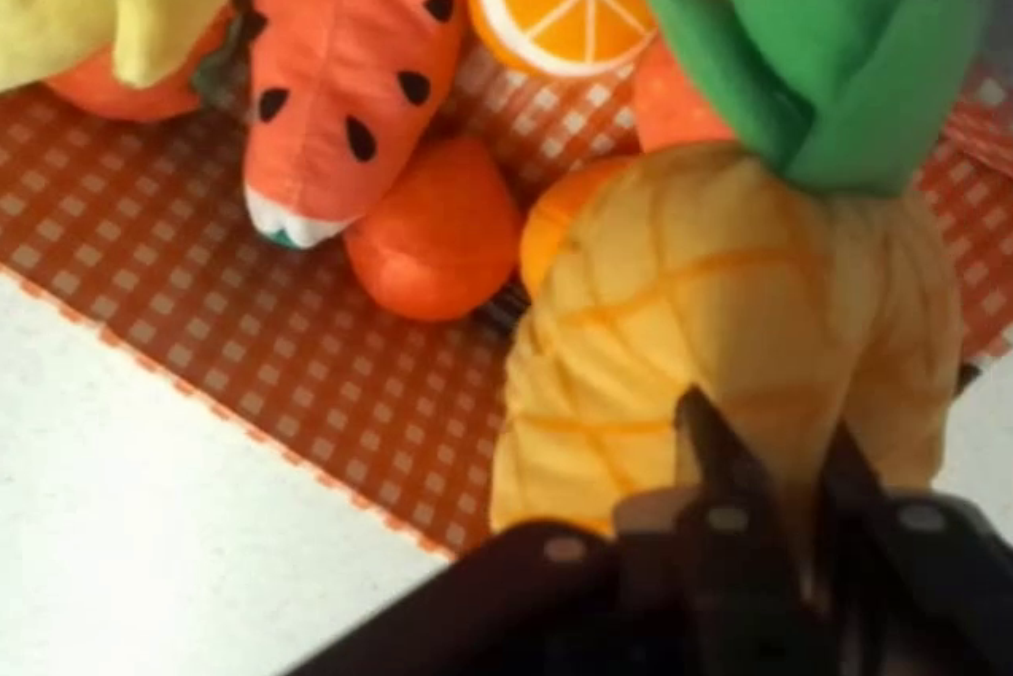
Q: From the camera's view, is the claim 'the plush pineapple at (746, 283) is not left of the red plush fruit at (436, 236)' mistaken?
A: No.
Q: To push the plush pineapple away from the red plush fruit at (436, 236), should I put my hand on the left or right side of the plush pineapple, as seen from the camera?
A: Left.
Q: Moving straight from the camera at a steady speed, which of the plush pineapple or the red plush fruit at (436, 236) would be reached later?
A: The red plush fruit.
Q: Is the sign of range_to(the plush pineapple) minus range_to(the red plush fruit at (436, 236)) negative or positive?
A: Negative.
